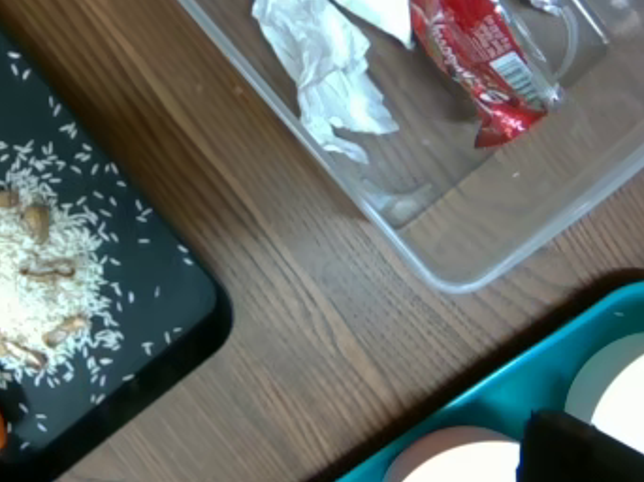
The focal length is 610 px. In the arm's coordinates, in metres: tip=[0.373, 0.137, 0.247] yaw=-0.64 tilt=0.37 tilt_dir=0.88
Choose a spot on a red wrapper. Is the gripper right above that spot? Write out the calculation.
Red wrapper: at (462, 27)
Going straight down, the gripper lands at: (222, 236)
Error right in the image ≈ 0.121 m
Error up in the image ≈ 0.111 m
Image right, in the arm's axes = (cos(yaw), sin(yaw)) = (cos(-0.64), sin(-0.64)) = (0.802, -0.597)
Image up, in the arm's axes = (-sin(yaw), cos(yaw)) = (0.597, 0.802)
Move = error right * image right + error up * image up = 0.121 * (0.802, -0.597) + 0.111 * (0.597, 0.802) = (0.163, 0.017) m
New position = tip + move = (0.373, 0.137) + (0.163, 0.017) = (0.536, 0.154) m
Length of the move = sqrt(0.163^2 + 0.017^2) = 0.164 m
Lined up (within 0.02 m)? 0.164 >= 0.02, so no
